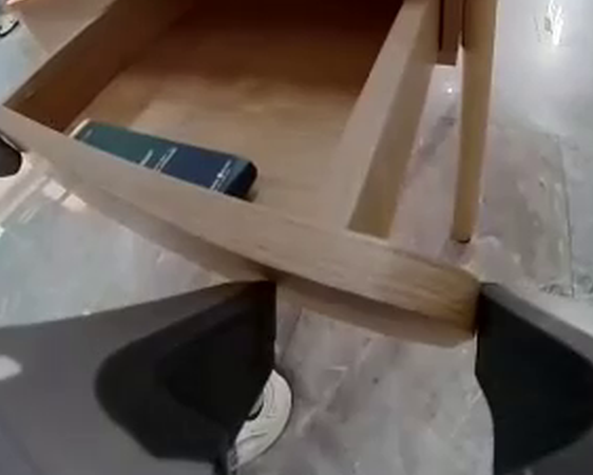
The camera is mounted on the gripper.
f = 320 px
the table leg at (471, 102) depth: 269 millimetres
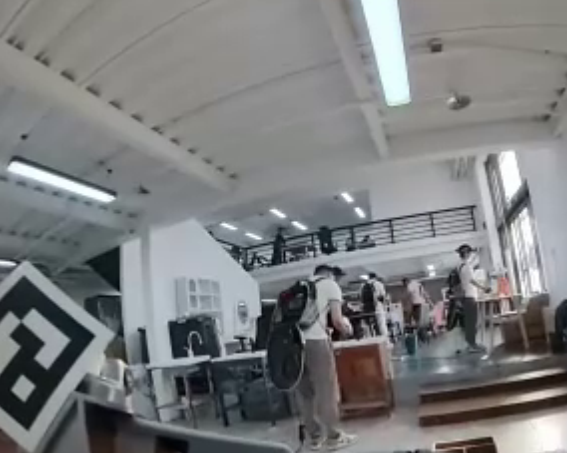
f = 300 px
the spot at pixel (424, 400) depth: 2193 millimetres
